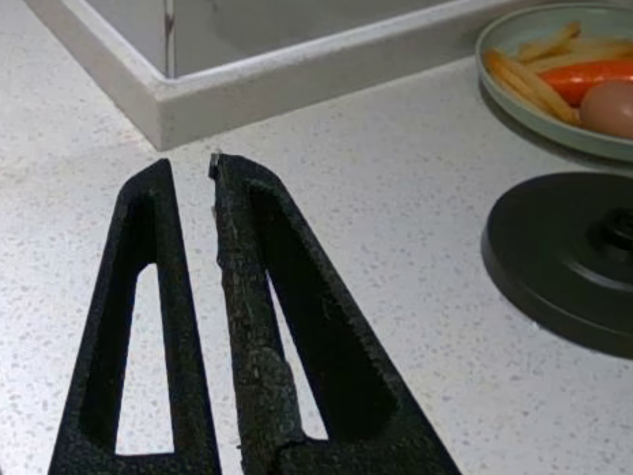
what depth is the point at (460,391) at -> That's 438 mm.
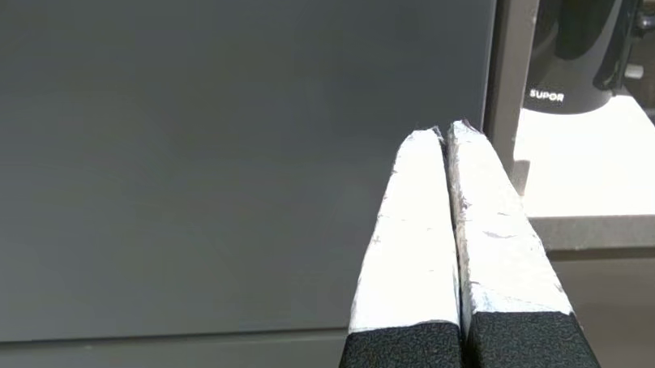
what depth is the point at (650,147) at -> That's 461 mm.
